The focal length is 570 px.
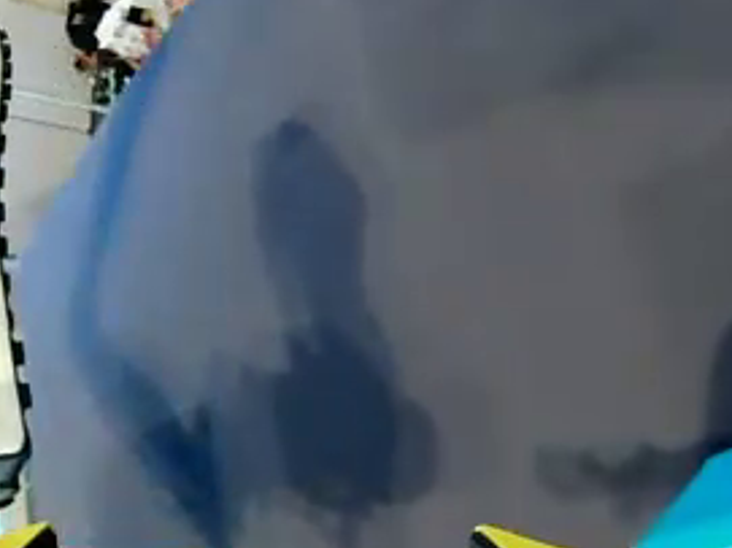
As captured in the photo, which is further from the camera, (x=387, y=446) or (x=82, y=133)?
(x=82, y=133)

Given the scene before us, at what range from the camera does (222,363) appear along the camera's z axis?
1.677 feet

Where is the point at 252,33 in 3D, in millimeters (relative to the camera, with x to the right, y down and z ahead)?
(-107, -248, 540)

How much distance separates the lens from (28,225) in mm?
2222

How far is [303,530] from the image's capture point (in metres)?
0.414

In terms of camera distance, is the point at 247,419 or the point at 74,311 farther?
the point at 74,311

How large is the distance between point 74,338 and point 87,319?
6.3 cm

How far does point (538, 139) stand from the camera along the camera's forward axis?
0.325m

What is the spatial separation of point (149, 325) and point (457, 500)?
16.77 inches

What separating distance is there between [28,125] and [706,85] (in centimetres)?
284.8

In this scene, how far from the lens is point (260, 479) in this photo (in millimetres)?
455

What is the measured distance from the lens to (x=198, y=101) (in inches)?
23.46

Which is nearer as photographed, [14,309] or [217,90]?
[217,90]

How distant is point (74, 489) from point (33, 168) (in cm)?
210.2

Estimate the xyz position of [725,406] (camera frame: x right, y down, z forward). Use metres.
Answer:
(0.179, 0.059, 0.235)

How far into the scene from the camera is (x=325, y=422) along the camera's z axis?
1.357 ft

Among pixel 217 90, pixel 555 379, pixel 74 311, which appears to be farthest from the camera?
pixel 74 311

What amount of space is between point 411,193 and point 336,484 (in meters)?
0.214

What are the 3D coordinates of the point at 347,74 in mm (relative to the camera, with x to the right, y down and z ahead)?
(-11, -161, 441)

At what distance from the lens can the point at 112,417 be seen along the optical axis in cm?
66.6

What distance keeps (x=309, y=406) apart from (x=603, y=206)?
0.851ft

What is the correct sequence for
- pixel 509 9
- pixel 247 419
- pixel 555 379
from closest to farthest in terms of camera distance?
1. pixel 555 379
2. pixel 509 9
3. pixel 247 419

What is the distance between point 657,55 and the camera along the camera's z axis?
276 mm
